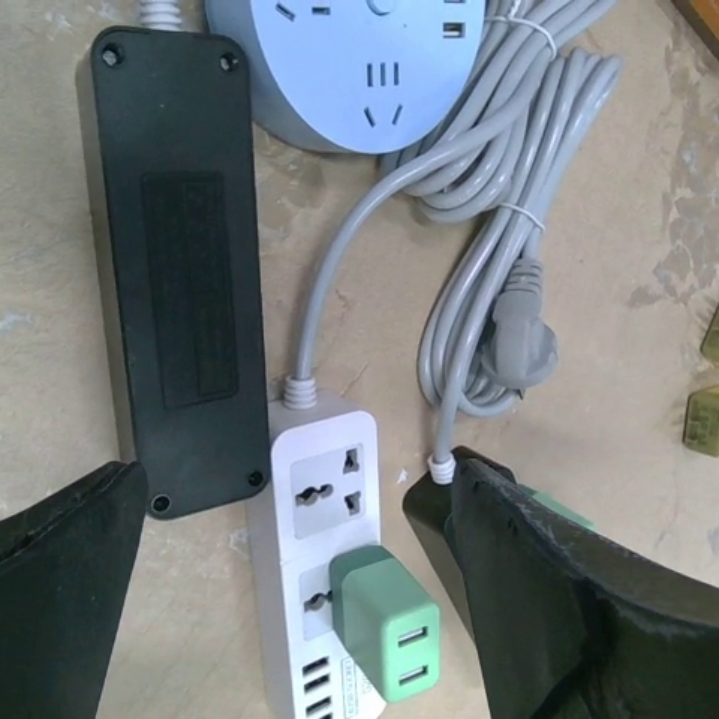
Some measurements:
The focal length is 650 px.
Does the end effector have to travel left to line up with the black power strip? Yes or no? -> yes
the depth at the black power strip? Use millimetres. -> 193 mm
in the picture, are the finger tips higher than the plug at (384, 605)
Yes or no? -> yes
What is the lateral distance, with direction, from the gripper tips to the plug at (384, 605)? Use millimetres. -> right 28 mm
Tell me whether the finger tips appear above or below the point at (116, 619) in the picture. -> above
